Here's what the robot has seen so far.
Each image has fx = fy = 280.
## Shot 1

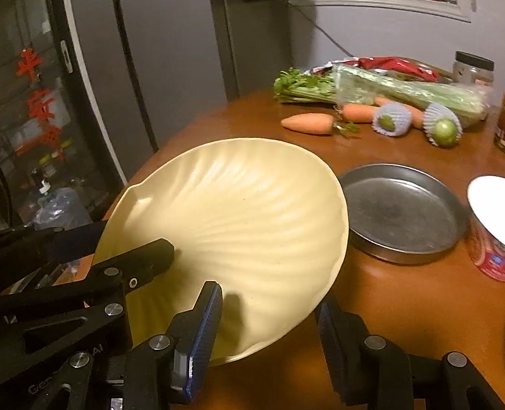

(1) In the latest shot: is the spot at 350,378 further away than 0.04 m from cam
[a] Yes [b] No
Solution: [a]
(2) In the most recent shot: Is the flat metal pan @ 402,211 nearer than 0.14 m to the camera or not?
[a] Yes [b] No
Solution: [b]
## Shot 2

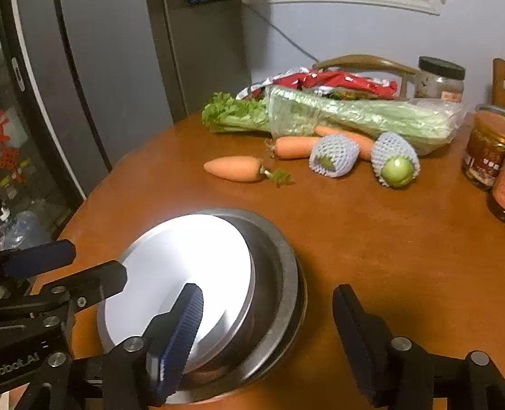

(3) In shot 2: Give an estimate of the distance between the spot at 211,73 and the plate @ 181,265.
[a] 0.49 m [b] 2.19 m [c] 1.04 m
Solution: [c]
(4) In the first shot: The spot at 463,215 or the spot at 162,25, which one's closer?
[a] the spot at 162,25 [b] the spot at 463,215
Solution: [b]
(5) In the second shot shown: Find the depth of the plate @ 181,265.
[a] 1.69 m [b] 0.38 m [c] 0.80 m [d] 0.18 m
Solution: [d]
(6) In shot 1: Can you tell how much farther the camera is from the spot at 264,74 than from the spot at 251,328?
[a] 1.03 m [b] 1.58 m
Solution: [a]
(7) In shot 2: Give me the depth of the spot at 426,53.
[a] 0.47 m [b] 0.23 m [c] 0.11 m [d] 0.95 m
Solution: [d]
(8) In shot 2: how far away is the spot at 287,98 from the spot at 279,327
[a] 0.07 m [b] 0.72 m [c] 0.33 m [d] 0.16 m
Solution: [c]
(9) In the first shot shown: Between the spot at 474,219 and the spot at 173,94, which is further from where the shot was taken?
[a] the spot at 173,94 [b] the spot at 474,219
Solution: [a]
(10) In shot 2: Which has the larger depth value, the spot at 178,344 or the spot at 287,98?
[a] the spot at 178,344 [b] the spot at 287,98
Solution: [b]
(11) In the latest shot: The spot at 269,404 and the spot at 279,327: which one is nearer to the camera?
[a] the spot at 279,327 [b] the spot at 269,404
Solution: [a]
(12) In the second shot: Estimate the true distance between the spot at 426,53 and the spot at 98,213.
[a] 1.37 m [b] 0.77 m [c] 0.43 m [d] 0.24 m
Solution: [a]
